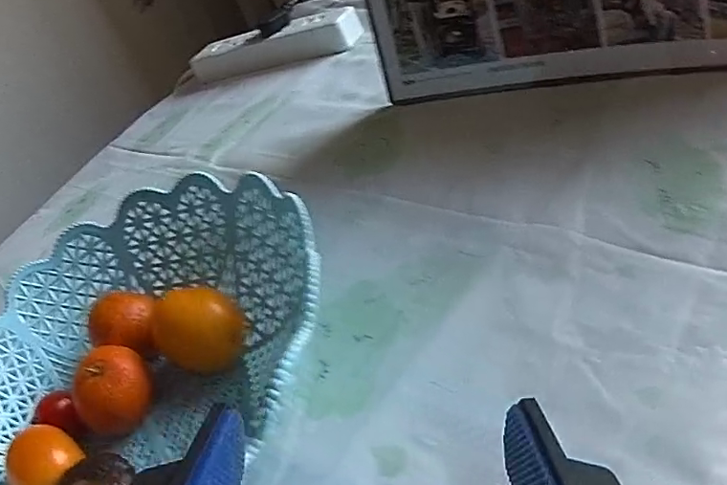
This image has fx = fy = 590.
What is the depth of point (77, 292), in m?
0.291
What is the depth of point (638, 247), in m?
0.224
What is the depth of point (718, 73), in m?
0.292
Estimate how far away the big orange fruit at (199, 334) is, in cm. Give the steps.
True span ≈ 3.7 cm
Opposite edges: (199, 286), (199, 372)
Span in pixels = 372 - 286 = 86 px
Depth = focal length · true span / span in pixels = 590 · 3.7 / 86 = 25.4 cm
